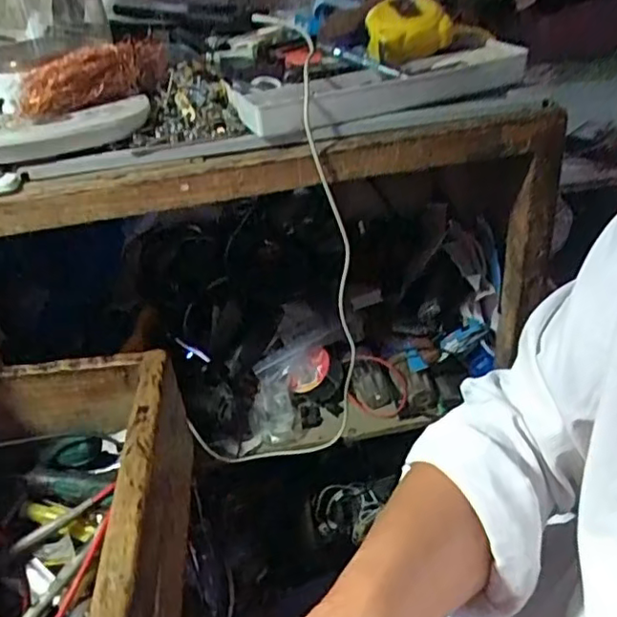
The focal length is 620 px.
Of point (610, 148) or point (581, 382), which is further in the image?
point (610, 148)

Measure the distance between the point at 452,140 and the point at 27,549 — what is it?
1.531ft

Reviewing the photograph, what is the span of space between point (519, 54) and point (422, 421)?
0.443 m

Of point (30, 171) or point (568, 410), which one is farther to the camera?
point (30, 171)

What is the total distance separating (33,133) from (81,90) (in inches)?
2.32

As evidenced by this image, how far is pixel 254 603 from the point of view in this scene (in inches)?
38.07

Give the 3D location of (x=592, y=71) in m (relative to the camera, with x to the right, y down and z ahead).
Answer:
(0.246, -0.205, 0.535)

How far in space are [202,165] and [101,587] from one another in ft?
1.109

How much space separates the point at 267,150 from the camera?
1.743 feet

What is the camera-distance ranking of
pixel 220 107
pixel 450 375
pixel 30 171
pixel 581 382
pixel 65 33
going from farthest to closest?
pixel 450 375, pixel 65 33, pixel 220 107, pixel 30 171, pixel 581 382

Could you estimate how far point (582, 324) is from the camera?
344 millimetres

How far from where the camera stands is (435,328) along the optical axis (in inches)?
32.26

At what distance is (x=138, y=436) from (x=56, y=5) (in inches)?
23.44

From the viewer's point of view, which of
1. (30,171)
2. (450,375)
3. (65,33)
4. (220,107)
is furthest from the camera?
(450,375)

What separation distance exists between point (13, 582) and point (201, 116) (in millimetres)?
409

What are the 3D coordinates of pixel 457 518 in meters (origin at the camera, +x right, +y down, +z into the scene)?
(0.079, 0.112, 0.331)

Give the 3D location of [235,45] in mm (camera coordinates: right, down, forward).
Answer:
(-75, -270, 636)

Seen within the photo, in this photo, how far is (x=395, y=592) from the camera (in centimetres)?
27.6

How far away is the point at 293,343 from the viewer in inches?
32.83

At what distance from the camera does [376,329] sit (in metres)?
0.844

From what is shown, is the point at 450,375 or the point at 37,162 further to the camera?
the point at 450,375

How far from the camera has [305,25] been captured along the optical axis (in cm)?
66.3

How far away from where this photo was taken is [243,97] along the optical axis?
554mm
